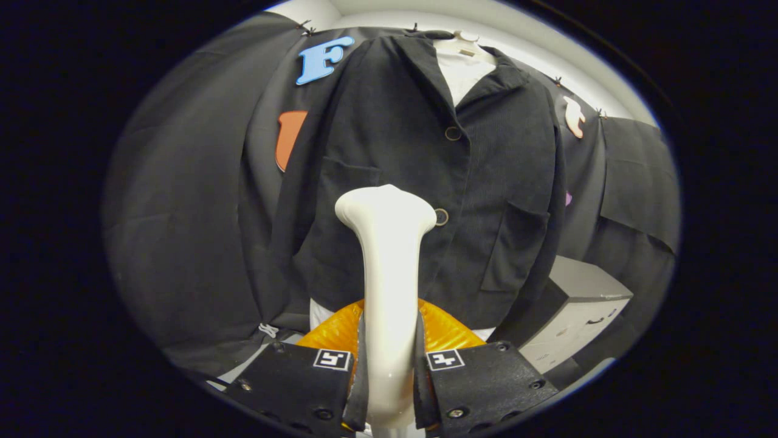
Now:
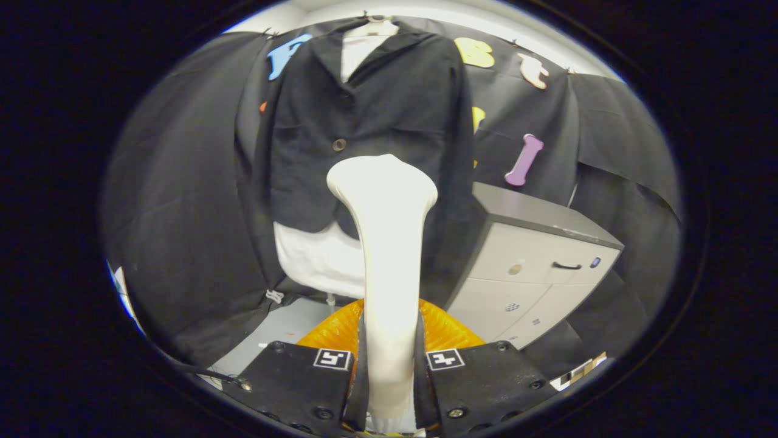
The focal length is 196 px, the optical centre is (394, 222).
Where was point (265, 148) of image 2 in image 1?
[302, 188]
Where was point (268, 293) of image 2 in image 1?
[262, 327]
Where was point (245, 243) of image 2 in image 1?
[241, 275]
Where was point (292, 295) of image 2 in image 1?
[288, 331]
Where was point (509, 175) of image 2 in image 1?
hidden
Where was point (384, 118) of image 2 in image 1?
[500, 185]
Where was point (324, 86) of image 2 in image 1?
[421, 109]
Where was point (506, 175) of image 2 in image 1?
hidden
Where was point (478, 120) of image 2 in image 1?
hidden
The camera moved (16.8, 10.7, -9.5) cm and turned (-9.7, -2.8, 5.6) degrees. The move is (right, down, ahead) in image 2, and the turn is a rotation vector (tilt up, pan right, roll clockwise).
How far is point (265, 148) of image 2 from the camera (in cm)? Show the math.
Same point in image 1: (302, 188)
Lens distortion: too large to triangulate
Depth by eye ≈ 34.1 cm
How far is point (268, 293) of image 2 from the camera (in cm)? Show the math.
Same point in image 1: (262, 327)
Lens distortion: too large to triangulate
Depth by eye ≈ 113.2 cm
